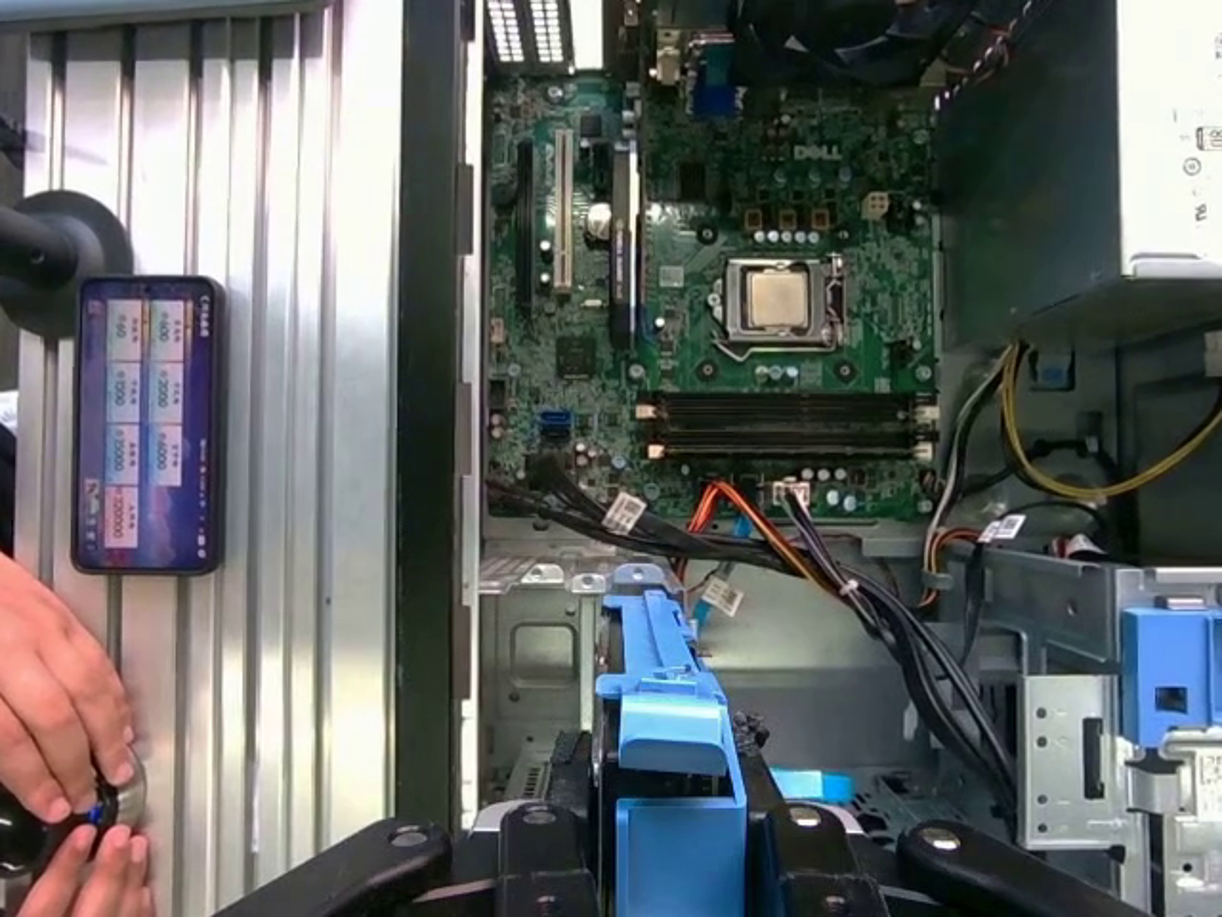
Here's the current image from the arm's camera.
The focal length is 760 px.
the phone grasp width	82 mm
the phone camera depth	415 mm
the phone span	166 mm
